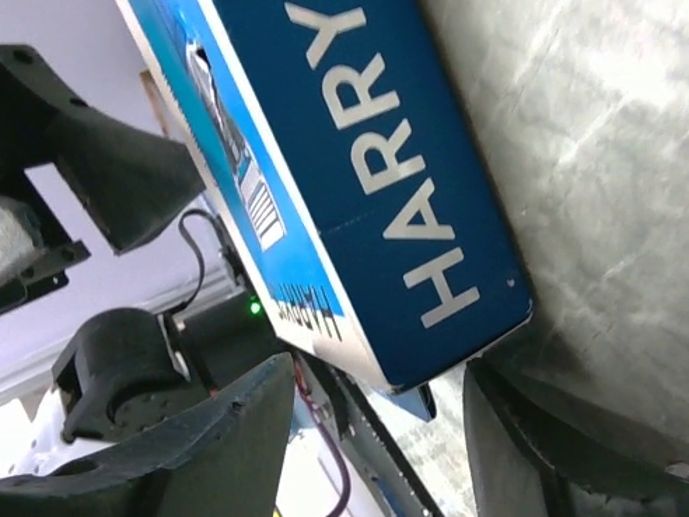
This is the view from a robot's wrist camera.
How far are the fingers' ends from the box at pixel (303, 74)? Roughly 0.082 m
